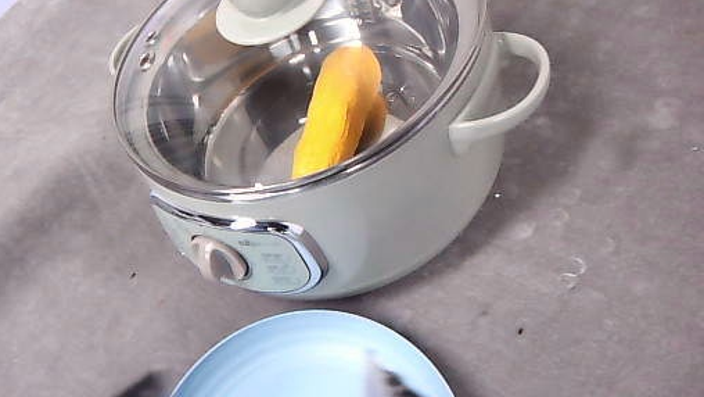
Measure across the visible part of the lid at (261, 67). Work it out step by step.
Physical span ~ 23.8 cm
Edge pixels: (114, 112), (484, 0)
Span in pixels = sqrt((484 - 114)**2 + (112 - 0)**2) = 387 px
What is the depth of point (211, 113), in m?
0.481
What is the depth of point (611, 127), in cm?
43.3
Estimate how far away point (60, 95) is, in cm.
69.3
